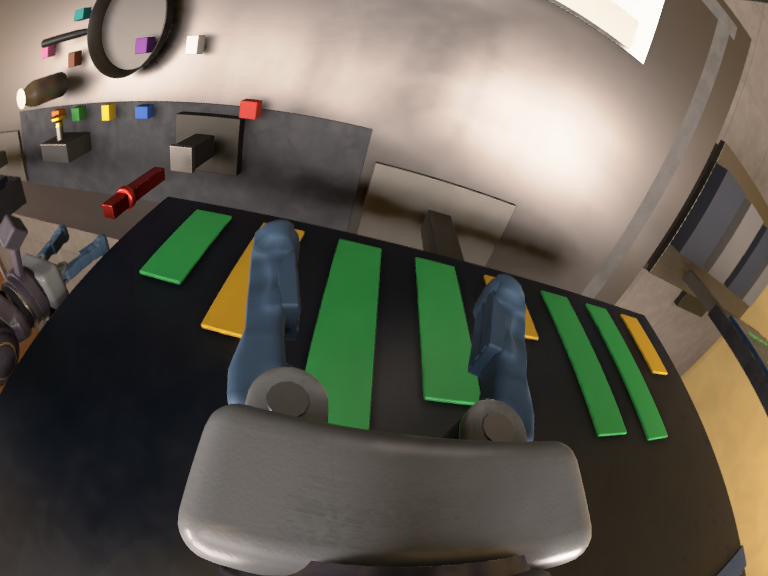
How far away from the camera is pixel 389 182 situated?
1.917ft

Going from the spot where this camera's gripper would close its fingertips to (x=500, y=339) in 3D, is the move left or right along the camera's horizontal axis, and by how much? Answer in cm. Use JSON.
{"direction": "right", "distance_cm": 3.3}

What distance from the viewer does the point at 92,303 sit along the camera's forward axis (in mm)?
220

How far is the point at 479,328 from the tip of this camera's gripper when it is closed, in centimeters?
4.0

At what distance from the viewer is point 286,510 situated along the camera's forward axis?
0.112ft

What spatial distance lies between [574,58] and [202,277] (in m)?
0.682

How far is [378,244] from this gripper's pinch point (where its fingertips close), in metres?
0.299

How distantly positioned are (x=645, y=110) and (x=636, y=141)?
75 millimetres

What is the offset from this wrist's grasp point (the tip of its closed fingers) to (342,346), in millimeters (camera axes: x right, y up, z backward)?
(-39, -58, -147)

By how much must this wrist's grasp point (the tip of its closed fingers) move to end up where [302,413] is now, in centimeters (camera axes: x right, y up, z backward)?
(-2.1, -3.3, 6.2)

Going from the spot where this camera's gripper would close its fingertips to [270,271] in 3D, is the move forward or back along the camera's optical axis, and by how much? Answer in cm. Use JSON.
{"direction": "back", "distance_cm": 3.1}

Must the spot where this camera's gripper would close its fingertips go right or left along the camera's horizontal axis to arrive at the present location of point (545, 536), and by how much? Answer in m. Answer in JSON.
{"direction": "right", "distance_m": 0.023}

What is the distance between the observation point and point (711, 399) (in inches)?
76.70

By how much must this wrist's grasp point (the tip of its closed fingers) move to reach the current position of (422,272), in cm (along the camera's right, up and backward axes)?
(4.3, 1.1, -26.1)

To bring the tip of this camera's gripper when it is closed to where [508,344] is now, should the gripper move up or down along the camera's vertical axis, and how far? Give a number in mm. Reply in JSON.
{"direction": "down", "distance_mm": 25}

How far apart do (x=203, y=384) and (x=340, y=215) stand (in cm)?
48.9

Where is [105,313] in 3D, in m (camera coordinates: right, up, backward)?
(-0.263, -0.024, -0.219)

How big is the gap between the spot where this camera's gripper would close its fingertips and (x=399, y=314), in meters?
0.209

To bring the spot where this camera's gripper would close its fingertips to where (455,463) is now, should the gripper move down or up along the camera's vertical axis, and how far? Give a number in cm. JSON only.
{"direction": "down", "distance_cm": 3.6}

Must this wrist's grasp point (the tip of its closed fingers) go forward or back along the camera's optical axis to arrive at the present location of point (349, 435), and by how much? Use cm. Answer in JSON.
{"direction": "back", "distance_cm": 7.6}
